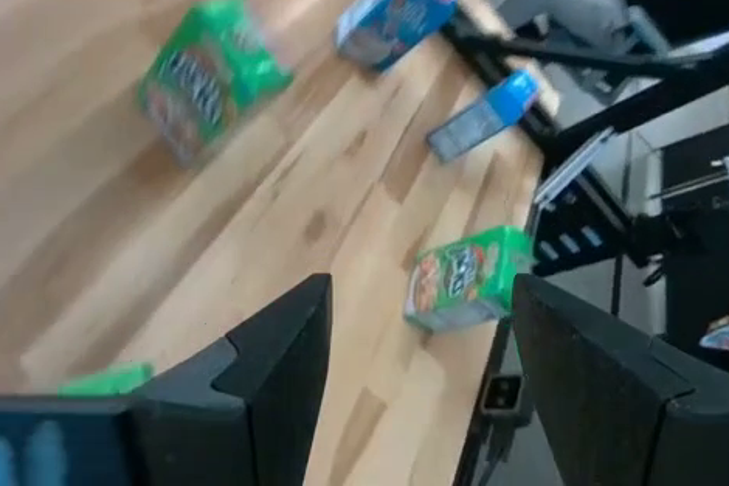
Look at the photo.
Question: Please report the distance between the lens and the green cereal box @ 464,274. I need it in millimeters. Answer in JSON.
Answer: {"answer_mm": 470}

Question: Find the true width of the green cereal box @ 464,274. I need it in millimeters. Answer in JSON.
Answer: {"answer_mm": 83}

